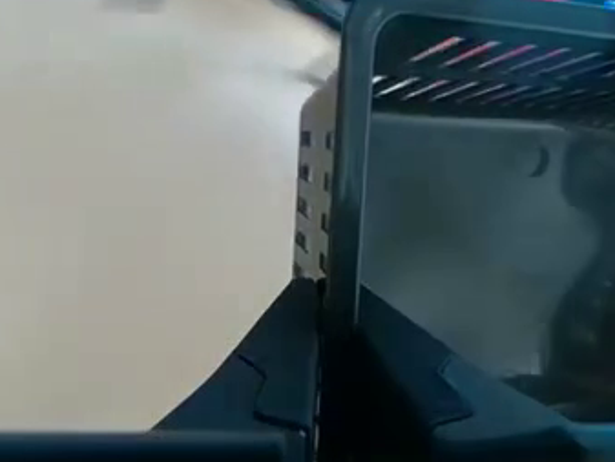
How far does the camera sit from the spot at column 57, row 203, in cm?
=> 37.1 cm.
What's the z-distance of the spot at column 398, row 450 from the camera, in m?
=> 0.072 m.
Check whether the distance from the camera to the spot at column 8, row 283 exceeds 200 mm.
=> Yes.
